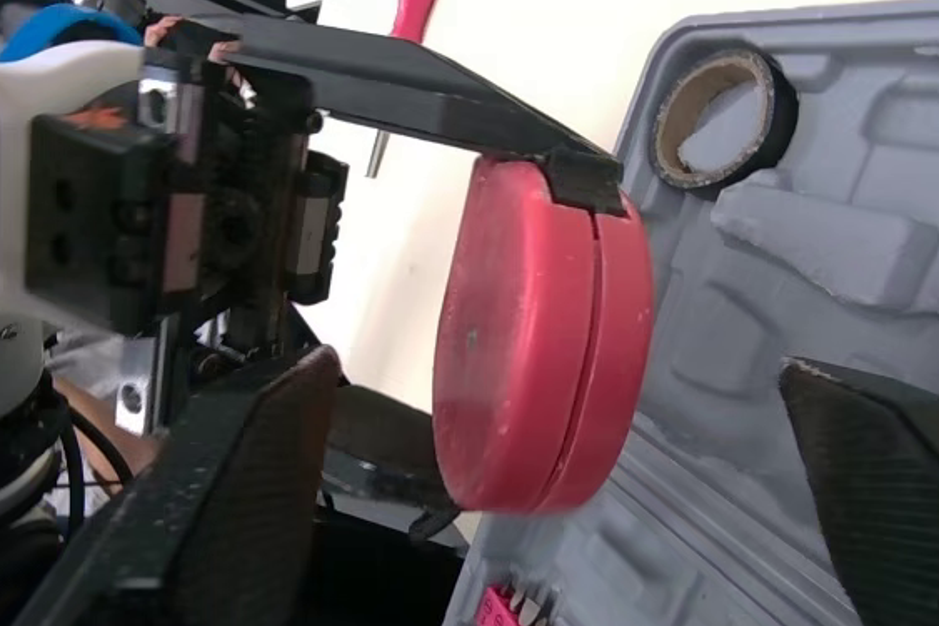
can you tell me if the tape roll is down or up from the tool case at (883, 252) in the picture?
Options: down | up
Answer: up
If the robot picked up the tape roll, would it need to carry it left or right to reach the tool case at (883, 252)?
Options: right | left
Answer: right
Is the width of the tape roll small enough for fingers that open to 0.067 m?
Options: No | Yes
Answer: Yes
